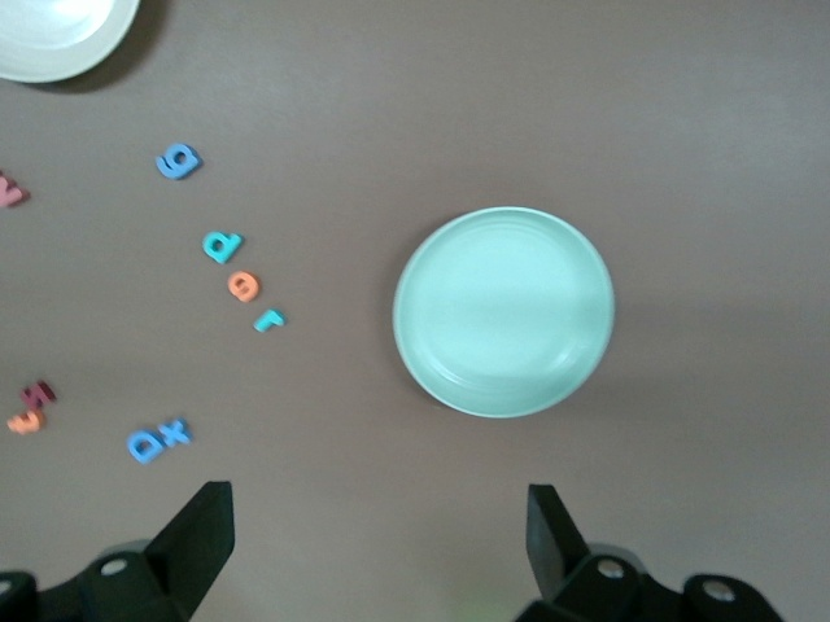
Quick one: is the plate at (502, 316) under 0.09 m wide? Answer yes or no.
No
